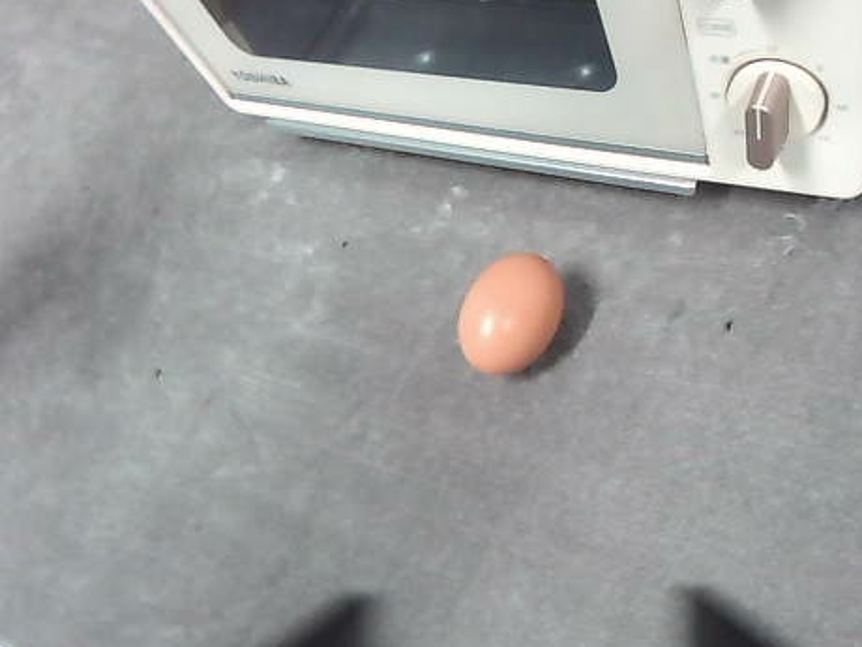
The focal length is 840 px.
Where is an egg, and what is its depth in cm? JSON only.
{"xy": [512, 310], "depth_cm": 36.2}
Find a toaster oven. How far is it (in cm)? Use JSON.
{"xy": [669, 77], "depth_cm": 32.8}
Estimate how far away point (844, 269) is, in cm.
36.1
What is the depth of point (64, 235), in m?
0.543
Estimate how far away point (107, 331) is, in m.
0.488
